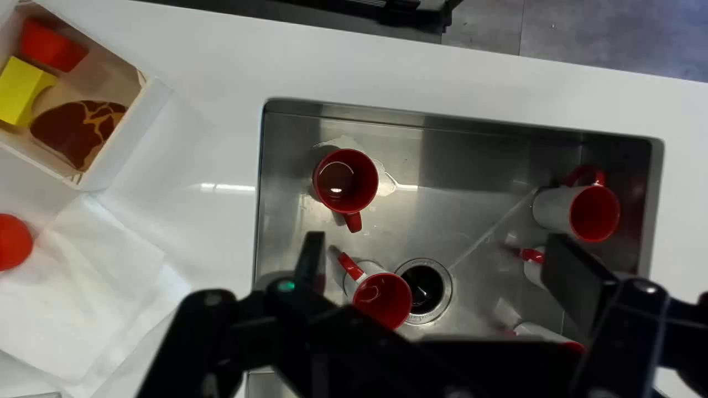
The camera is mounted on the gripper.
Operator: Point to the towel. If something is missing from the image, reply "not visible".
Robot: (82,298)
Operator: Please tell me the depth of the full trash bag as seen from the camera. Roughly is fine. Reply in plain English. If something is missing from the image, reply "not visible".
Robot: not visible
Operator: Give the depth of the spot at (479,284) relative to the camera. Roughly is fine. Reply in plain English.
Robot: Approximately 723 mm.
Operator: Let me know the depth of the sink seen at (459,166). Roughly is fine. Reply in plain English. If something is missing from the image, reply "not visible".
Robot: 694 mm from the camera.
